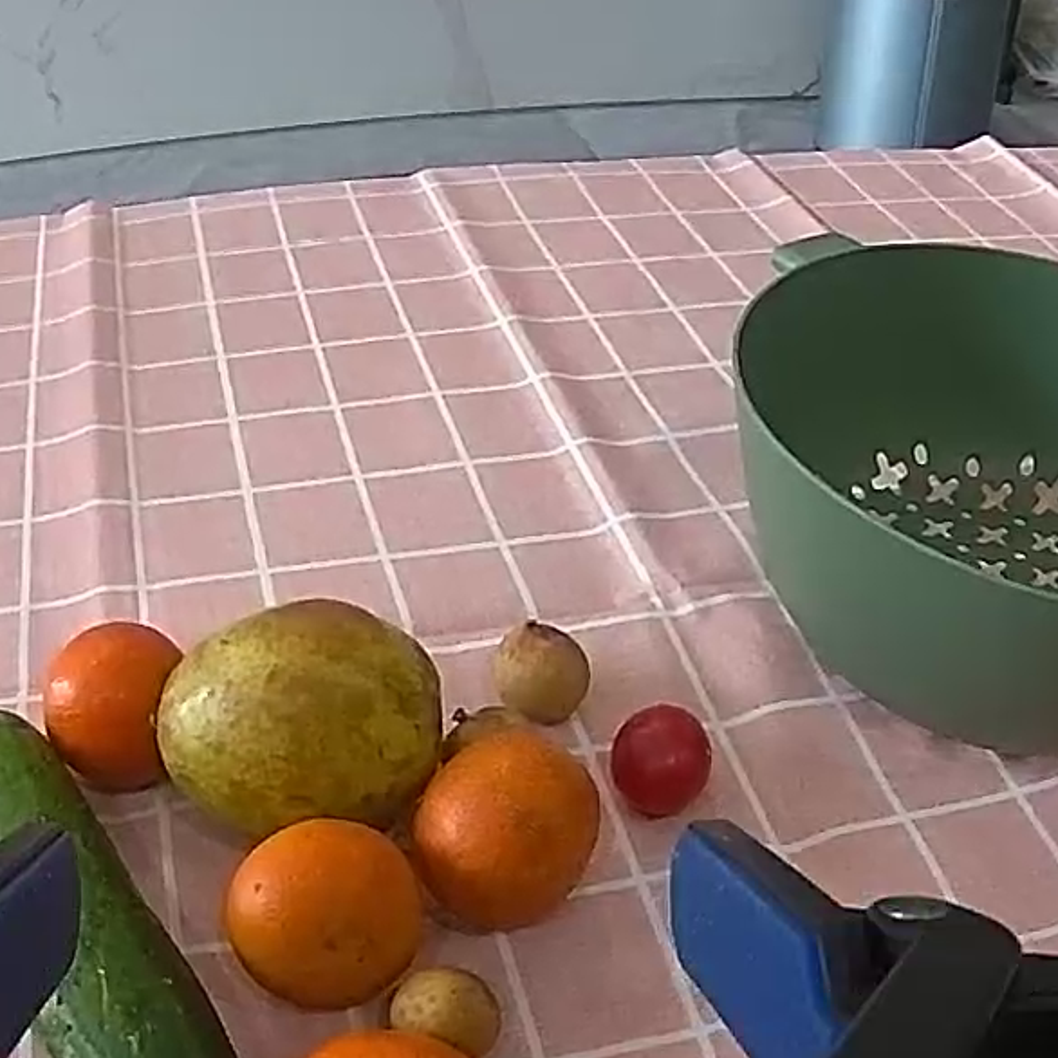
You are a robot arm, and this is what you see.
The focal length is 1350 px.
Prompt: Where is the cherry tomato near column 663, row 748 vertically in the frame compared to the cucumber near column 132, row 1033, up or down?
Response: up

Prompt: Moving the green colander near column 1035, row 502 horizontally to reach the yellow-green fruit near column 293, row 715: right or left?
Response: left

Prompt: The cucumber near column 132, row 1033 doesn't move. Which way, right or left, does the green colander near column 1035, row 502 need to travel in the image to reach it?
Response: left

